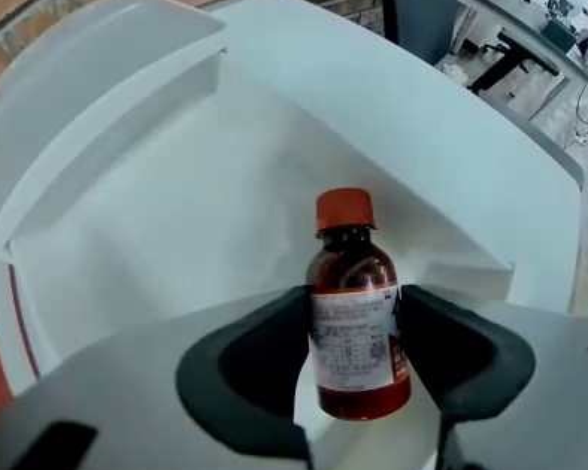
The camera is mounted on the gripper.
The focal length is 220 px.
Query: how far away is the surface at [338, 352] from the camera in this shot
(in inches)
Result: 3.6
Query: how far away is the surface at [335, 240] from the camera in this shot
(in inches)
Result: 3.9
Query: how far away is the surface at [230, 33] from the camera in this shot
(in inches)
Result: 9.0
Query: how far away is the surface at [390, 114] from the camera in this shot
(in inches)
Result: 7.0
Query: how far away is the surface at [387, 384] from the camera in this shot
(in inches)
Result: 3.4
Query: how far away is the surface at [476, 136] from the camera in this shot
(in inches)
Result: 6.5
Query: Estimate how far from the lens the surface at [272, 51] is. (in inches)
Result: 8.3
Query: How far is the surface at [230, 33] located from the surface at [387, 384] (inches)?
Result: 14.8
